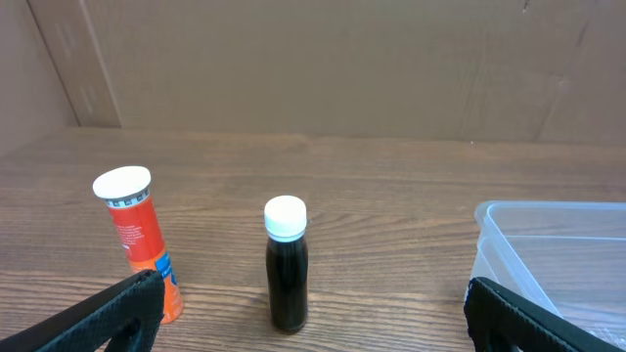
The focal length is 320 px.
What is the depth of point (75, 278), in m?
0.306
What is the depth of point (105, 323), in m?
0.070
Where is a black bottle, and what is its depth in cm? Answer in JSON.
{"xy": [289, 263], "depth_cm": 22.0}
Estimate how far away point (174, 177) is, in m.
0.475
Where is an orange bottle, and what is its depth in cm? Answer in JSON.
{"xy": [139, 242], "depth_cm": 21.9}
